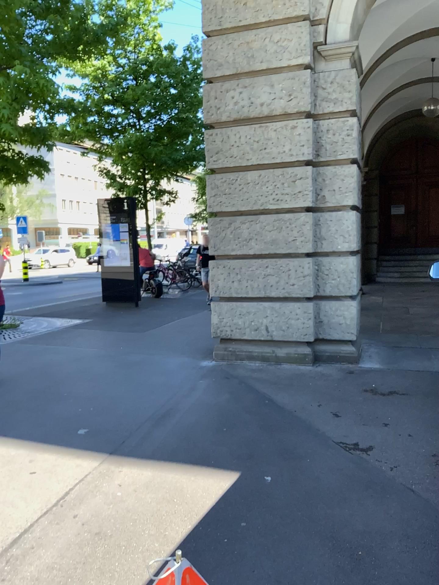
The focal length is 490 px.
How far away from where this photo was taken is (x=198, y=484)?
115 inches

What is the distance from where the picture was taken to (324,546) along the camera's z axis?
233 cm

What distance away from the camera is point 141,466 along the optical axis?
3.18 meters

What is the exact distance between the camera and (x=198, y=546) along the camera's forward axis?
2334mm

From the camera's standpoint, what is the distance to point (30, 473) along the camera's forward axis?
309 cm

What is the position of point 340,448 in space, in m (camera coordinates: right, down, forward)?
(0.84, 1.10, 3.44)

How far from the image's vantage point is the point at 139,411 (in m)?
4.21

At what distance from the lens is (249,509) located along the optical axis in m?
2.65

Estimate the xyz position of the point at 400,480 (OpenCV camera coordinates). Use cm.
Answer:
(109, 115, 297)

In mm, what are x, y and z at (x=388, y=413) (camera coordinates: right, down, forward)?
(1395, 1019, 4062)

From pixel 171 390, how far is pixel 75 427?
3.70 ft

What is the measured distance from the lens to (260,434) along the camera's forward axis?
3695mm

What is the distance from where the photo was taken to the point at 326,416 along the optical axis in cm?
406

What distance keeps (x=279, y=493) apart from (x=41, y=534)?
1.28 meters

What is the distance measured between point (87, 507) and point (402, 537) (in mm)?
1641
